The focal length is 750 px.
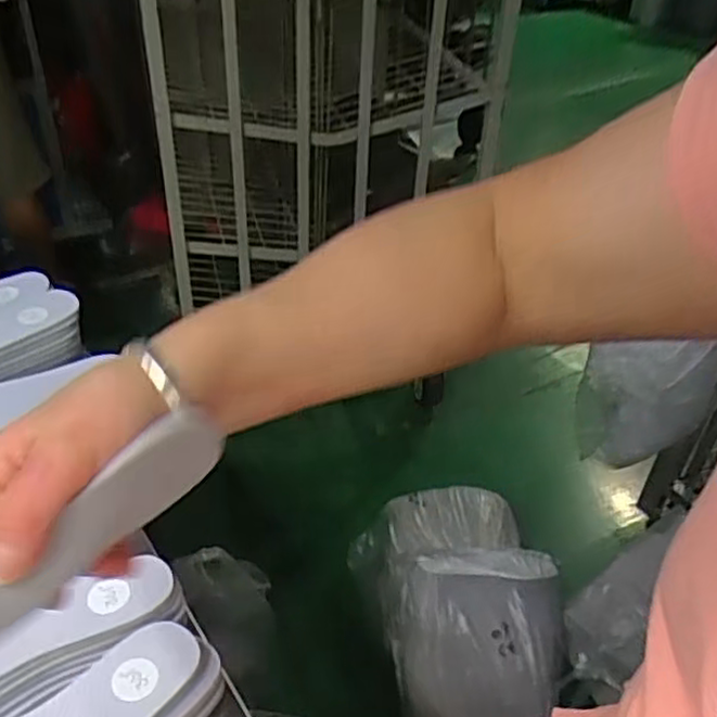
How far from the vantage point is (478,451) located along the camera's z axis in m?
1.527

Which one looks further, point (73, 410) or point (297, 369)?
point (297, 369)

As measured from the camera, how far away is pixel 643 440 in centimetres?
126.7

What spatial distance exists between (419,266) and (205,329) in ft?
0.320

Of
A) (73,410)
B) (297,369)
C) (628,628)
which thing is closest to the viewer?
(73,410)

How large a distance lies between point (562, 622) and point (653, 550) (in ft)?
0.599

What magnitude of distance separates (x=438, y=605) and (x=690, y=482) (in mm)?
565

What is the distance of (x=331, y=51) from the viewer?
67.76 inches

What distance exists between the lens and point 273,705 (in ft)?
3.369

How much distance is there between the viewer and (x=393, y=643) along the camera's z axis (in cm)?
117.3

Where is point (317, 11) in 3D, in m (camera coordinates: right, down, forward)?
(-0.088, -0.621, 1.546)

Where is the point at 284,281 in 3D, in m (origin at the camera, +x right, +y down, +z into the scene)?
(-0.034, -0.032, 0.346)

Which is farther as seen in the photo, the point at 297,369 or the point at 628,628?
the point at 628,628

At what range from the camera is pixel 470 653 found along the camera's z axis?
1.113 meters

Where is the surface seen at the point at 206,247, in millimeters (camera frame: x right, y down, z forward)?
(-320, -216, 1599)

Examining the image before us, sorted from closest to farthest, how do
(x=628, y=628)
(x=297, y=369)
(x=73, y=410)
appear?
(x=73, y=410), (x=297, y=369), (x=628, y=628)

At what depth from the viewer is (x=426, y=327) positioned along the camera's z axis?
14.20 inches

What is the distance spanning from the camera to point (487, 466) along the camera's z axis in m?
1.545

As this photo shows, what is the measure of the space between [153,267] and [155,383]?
8.504 ft

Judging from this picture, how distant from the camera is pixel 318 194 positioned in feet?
5.708

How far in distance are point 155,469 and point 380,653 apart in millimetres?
1057

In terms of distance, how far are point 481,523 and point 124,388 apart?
4.037 feet
